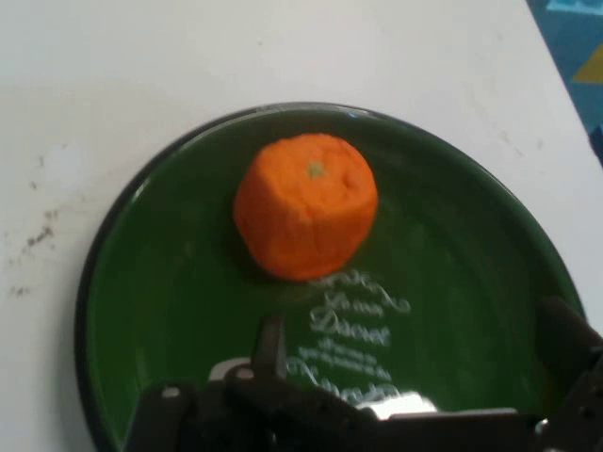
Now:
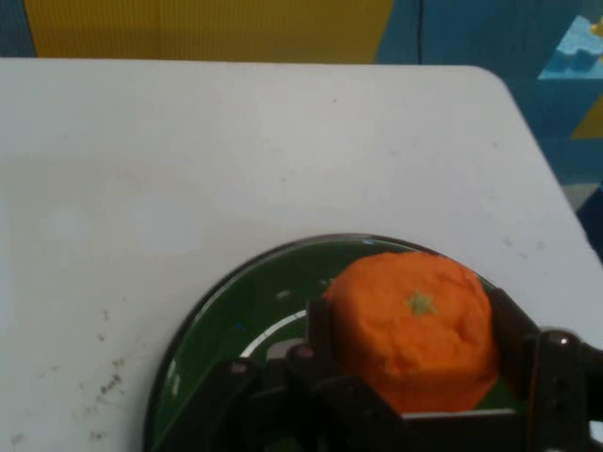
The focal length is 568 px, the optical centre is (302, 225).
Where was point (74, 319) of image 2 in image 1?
[3, 163]
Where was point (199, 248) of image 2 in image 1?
[157, 104]
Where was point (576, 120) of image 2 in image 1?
[580, 58]
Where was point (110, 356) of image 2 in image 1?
[42, 206]
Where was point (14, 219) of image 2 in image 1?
out of view
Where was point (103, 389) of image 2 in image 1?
[30, 241]
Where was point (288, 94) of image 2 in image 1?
out of view
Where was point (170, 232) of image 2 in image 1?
[124, 83]
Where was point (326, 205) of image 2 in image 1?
[308, 77]
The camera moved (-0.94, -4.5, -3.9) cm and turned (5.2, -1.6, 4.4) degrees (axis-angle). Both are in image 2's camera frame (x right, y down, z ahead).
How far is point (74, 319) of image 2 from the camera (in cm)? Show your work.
In image 1: (3, 163)
Lens distortion: small
Without the rotation = (3, 163) rotated by (-5.2, 1.6, -4.4) degrees = (22, 237)
Disparity in y = 237 − 319 = -82 px
Pixels from centre = 237 − 225 = 12 px
Depth = (focal length × move down − pixels from centre × move ahead) ÷ disparity = (568 × (-4.5) − 12 × (-3.9)) ÷ (-82) = (-2556 − (-46.8)) ÷ (-82) = -2509.2 ÷ (-82) = 30.6 cm
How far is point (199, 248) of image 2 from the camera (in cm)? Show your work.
In image 1: (157, 104)
Lens distortion: small
Without the rotation = (157, 104) rotated by (-5.2, 1.6, -4.4) degrees = (169, 168)
Disparity in y = 168 − 248 = -80 px
Pixels from centre = 168 − 225 = -57 px
Depth = (focal length × move down − pixels from centre × move ahead) ÷ disparity = (568 × (-4.5) − (-57) × (-3.9)) ÷ (-80) = (-2556 − 222.3) ÷ (-80) = -2778.3 ÷ (-80) = 34.7 cm
